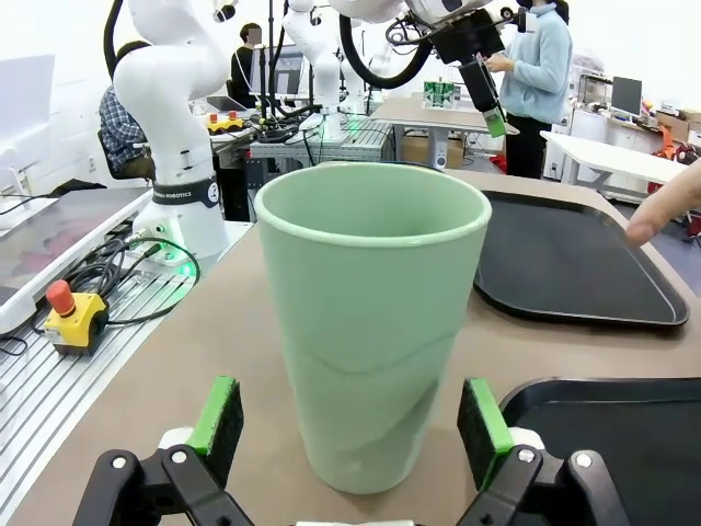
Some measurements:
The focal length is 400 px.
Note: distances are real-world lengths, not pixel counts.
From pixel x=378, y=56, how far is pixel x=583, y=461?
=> ~384.2 cm
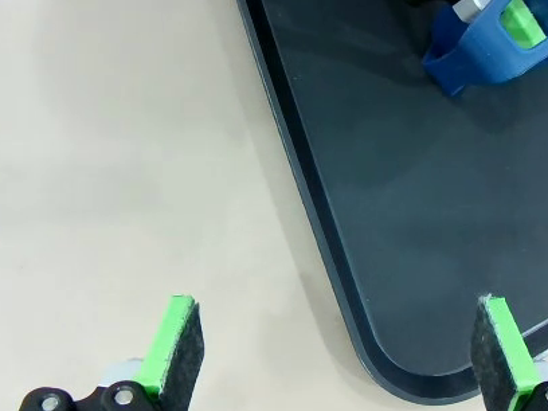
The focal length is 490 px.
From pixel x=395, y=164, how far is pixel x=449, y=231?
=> ~4.9 cm
